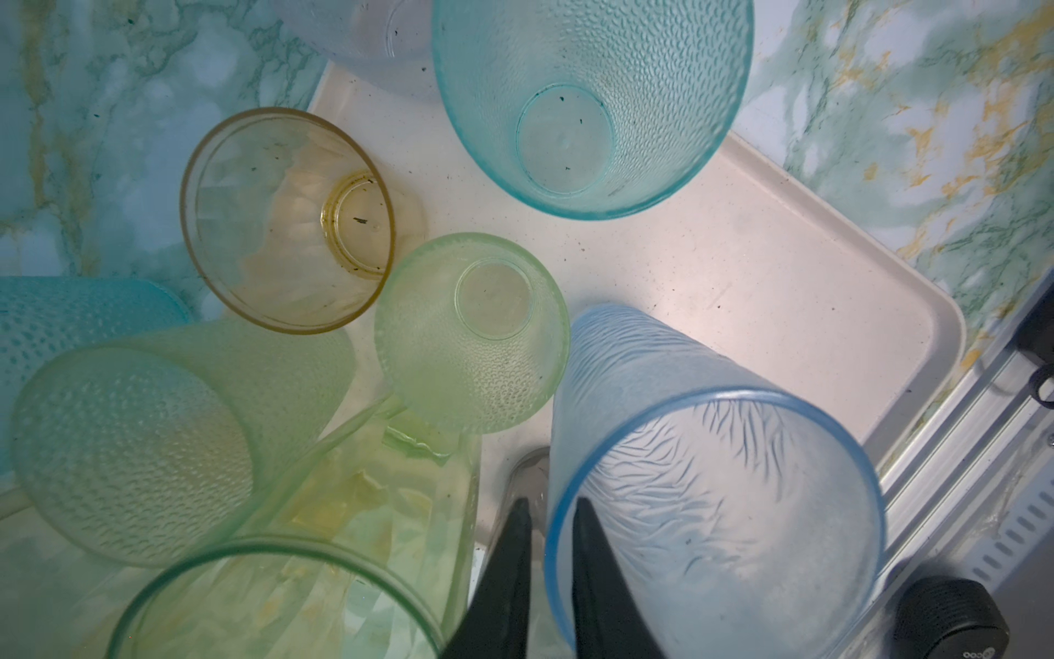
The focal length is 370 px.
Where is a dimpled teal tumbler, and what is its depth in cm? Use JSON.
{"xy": [587, 149], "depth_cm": 20.1}
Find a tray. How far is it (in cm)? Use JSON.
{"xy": [741, 262], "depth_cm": 21.7}
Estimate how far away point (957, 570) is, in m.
0.262
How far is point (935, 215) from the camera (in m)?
0.219
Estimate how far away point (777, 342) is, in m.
0.227
